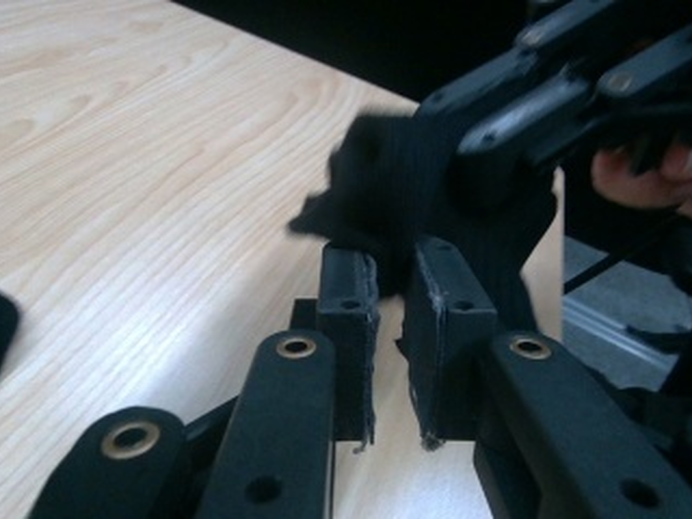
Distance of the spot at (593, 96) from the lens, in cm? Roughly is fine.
12 centimetres.
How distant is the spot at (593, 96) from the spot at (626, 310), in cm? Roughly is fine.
143 centimetres.
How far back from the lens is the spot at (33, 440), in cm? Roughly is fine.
16 centimetres.
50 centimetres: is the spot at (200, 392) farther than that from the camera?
No.
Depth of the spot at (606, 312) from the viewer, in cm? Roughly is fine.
130 centimetres.
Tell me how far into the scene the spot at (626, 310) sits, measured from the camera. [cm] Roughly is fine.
133 centimetres.
